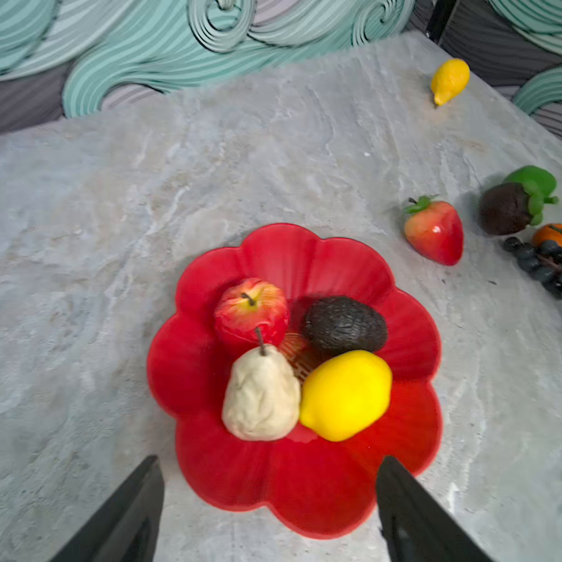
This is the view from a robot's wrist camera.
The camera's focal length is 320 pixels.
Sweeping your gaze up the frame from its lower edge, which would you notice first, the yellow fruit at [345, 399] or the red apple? The yellow fruit
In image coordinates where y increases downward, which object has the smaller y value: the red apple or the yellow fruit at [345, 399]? The red apple
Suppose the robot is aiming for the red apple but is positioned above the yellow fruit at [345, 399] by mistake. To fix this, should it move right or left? Left
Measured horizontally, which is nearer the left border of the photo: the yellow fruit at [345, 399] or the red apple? The red apple
